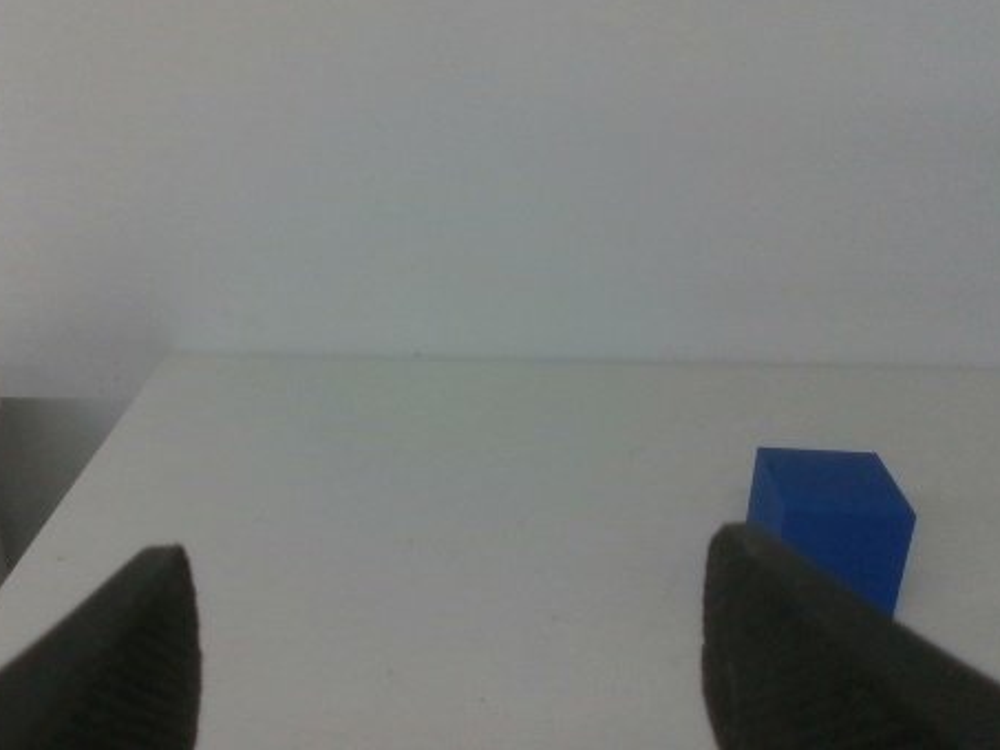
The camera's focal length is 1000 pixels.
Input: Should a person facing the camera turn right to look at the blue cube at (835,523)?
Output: No.
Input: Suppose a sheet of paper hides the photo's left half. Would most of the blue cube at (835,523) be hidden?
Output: No.
